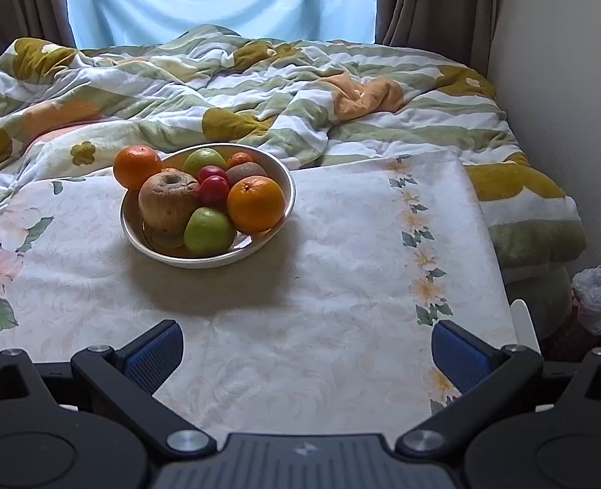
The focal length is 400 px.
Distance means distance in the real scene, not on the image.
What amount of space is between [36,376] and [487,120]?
101.2cm

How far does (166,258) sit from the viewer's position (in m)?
0.362

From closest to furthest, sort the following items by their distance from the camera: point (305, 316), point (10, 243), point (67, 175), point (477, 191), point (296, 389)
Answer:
point (296, 389) → point (305, 316) → point (10, 243) → point (477, 191) → point (67, 175)

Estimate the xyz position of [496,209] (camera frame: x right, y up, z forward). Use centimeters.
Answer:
(31.9, 5.4, 59.7)

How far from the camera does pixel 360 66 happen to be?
44.01 inches

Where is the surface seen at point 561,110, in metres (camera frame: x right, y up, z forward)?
(0.676, 0.339, 0.834)

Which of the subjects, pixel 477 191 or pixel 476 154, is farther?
pixel 476 154

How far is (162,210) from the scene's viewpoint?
1.239 feet

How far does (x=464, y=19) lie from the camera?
3.968 ft

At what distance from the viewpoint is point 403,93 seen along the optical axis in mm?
960

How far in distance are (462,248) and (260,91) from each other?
2.586 feet

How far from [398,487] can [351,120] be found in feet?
3.086

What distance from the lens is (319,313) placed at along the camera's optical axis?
363 millimetres

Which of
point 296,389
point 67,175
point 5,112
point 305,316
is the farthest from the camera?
point 5,112

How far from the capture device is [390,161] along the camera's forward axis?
0.513m

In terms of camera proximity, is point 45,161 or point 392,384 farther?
point 45,161

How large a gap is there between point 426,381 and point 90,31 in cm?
178.7

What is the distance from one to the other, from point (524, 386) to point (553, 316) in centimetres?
73.7

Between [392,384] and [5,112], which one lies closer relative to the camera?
[392,384]

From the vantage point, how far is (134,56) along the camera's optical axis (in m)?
1.225

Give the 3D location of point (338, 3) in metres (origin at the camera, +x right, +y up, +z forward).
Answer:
(0.147, 0.940, 1.364)

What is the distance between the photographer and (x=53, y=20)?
3.861 ft

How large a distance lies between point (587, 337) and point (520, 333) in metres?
0.535
